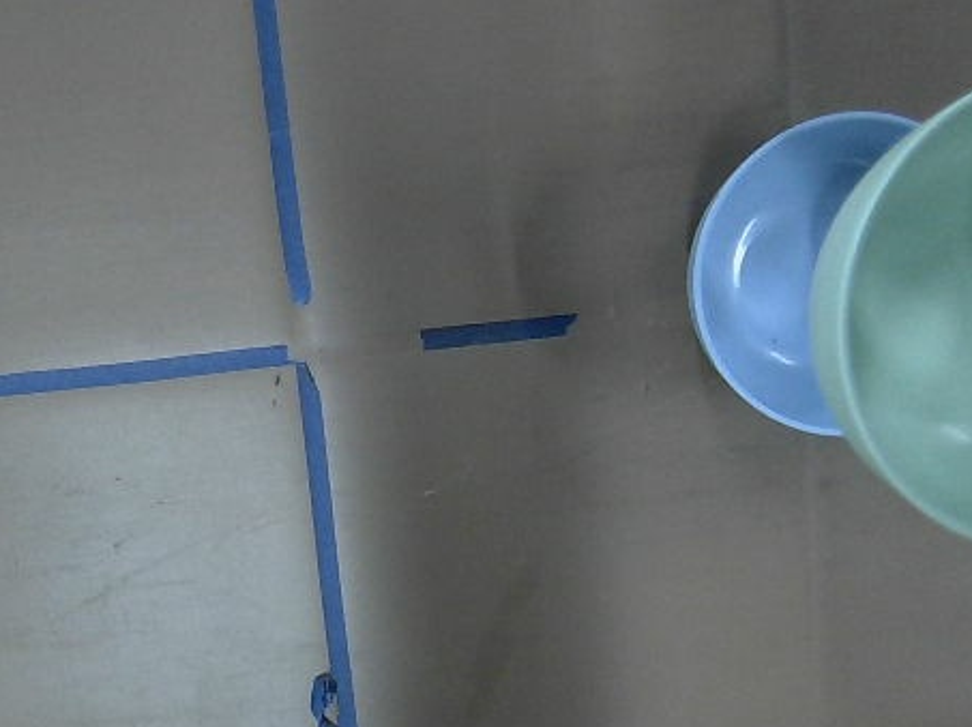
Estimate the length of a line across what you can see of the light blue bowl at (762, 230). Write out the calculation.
Real size ≈ 12.3 cm
Edges: (750, 402), (821, 117)
Size in pixels = √((821 − 750)² + (402 − 117)²) = 294 px
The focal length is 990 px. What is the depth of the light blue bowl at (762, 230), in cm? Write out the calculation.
Distance = focal length × real size / size in pixels = 990 × 12.3 / 294 = 41.4 cm
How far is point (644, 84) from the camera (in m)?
0.457
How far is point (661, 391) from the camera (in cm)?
47.6
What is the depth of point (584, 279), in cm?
46.8
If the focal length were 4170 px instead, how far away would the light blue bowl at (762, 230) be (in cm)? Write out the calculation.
Distance = focal length × real size / size in pixels = 4170 × 12.3 / 294 = 174.5 cm
